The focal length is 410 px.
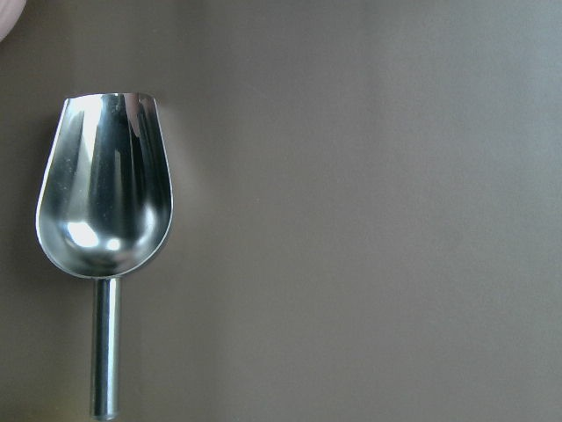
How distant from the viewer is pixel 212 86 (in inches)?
12.91

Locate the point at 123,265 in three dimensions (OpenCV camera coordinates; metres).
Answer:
(-0.115, 0.040, 0.293)

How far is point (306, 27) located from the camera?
0.329m

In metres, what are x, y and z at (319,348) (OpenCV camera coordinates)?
(0.030, 0.112, 0.328)

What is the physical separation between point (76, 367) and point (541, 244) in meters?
0.389

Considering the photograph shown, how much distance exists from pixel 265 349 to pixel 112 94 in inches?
9.28

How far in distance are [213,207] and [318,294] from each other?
0.361 ft

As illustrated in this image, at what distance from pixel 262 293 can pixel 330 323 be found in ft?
0.199

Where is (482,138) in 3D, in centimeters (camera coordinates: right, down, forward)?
(16.3, -5.8, 33.0)

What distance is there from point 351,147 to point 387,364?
0.178 m

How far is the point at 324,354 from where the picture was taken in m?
0.328

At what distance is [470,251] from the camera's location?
330 mm

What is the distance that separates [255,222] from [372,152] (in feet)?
0.362

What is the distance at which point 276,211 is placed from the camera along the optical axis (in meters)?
0.328

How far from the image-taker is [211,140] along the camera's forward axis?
0.328m

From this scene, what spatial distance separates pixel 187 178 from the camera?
32.8 cm

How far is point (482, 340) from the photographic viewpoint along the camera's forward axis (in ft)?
1.083

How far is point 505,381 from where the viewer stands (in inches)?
12.99
